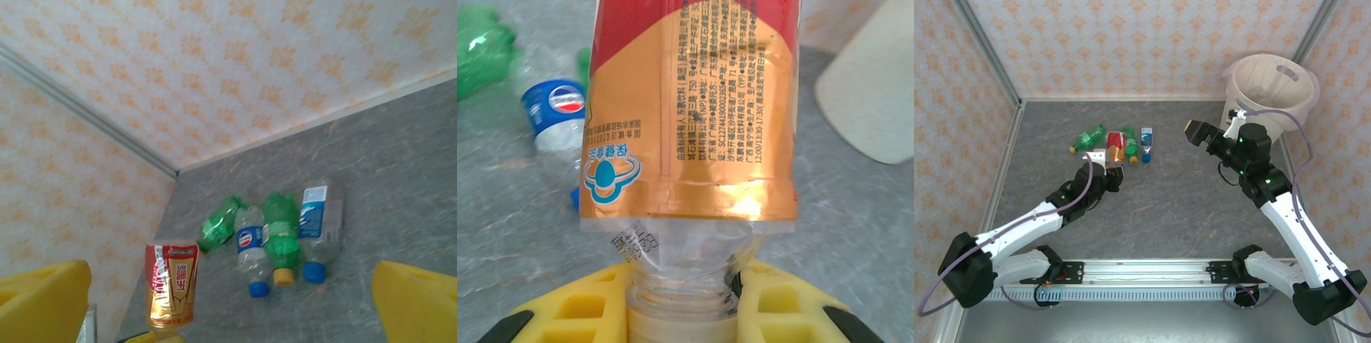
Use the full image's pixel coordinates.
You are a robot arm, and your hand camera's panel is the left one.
In order to align with the yellow cap @ column 283, row 277, should the arm translate left or right? right
In order to align with the blue cap @ column 259, row 289, should the arm translate left or right? right
In order to align with the blue label @ column 317, row 222, should the arm translate left or right? right
Along the approach axis only, how far from the fingertips to the yellow cap @ column 283, row 277, in millimetres? 236 mm
Estimate the camera's range to the blue label @ column 317, row 222. (Unit: millimetres) 414 mm
As viewed from the wrist camera, by how much is the blue cap @ column 259, row 289 above or below the gripper's line, in millimetres? 297 mm down
Determine if the end effector, advanced 320 mm along its pointing direction, would still be short of the blue cap @ column 259, row 289. no
